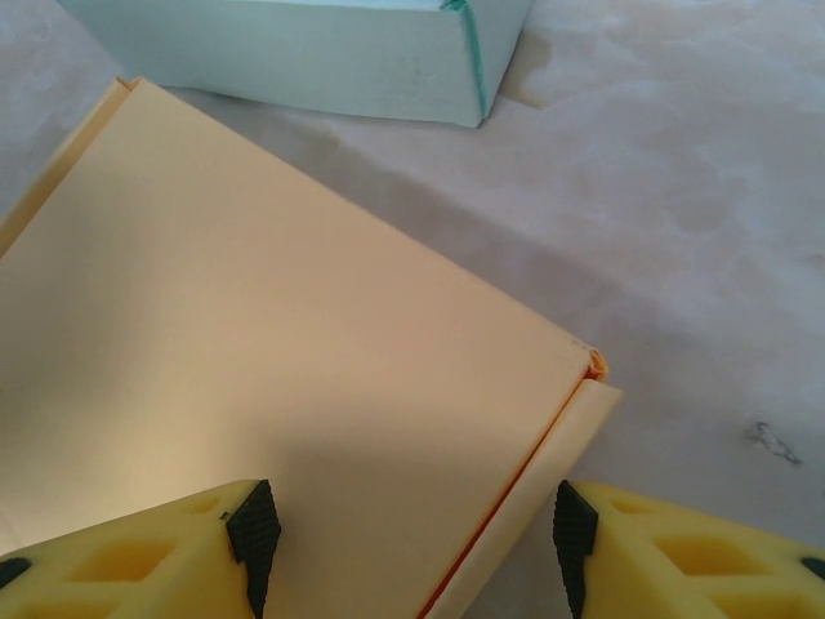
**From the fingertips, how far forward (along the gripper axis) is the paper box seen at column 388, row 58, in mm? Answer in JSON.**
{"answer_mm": 84}

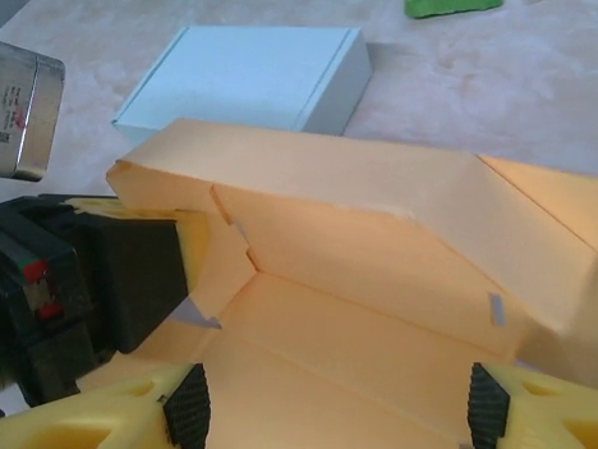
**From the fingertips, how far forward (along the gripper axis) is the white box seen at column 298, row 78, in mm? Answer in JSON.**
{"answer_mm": 243}

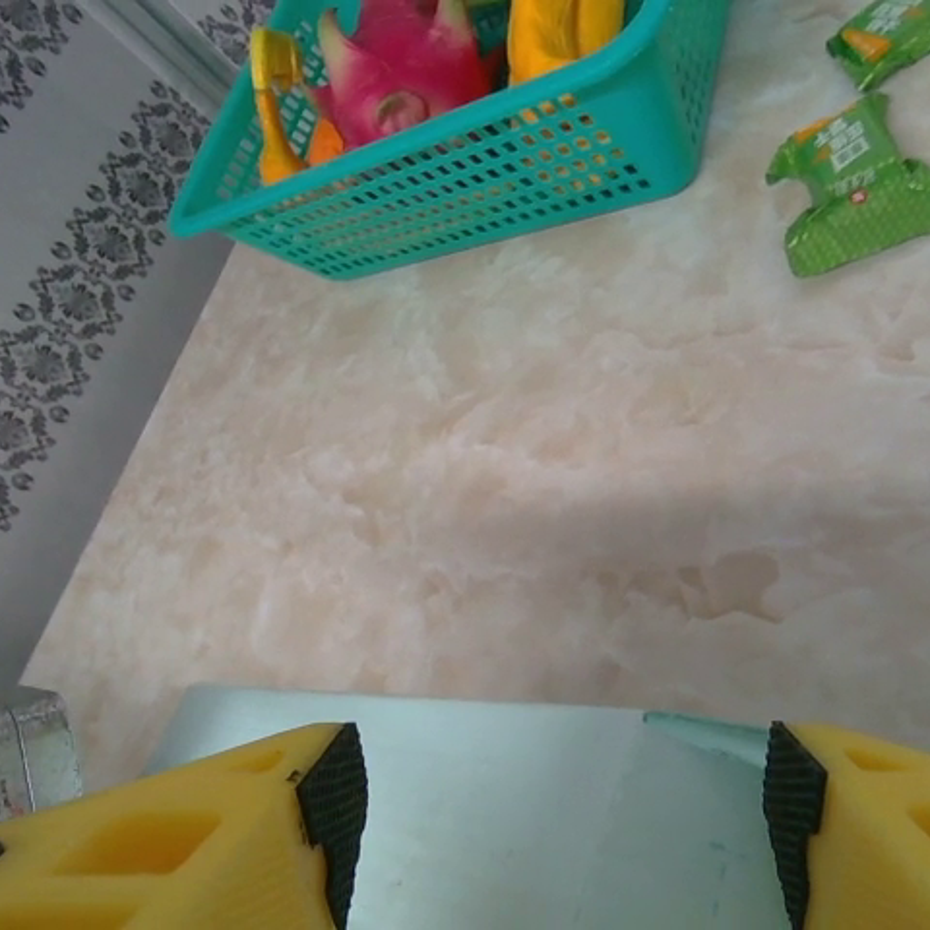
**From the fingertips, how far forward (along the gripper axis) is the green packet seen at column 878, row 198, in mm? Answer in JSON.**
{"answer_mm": 261}

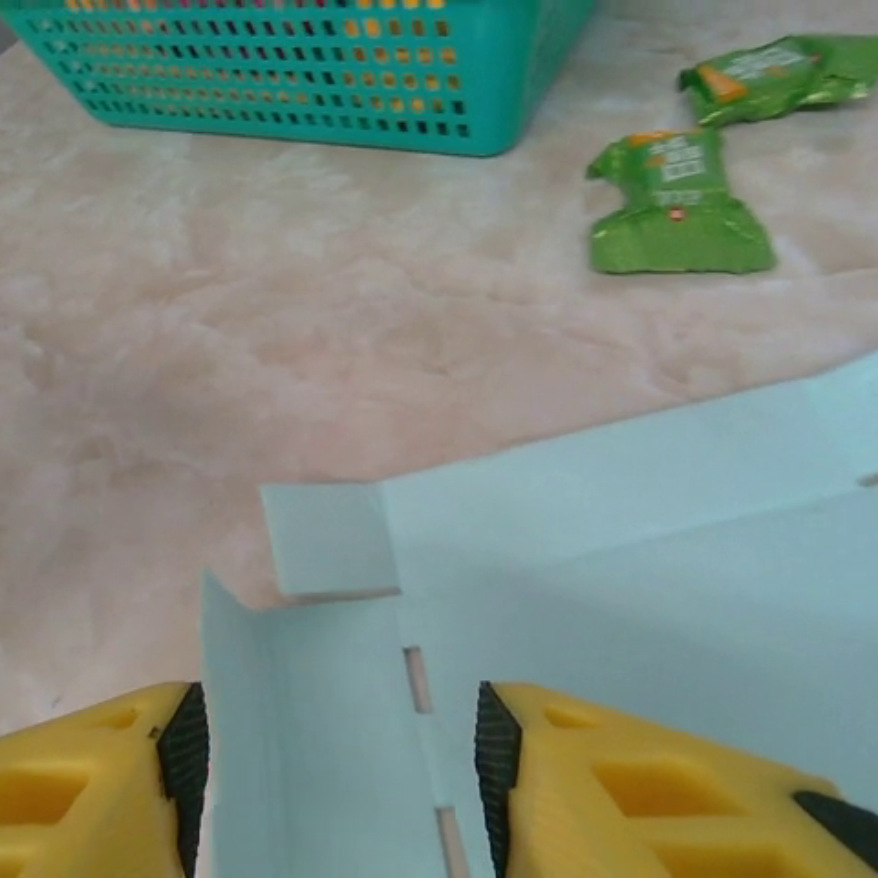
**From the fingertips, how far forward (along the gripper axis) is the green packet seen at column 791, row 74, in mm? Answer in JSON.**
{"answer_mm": 280}

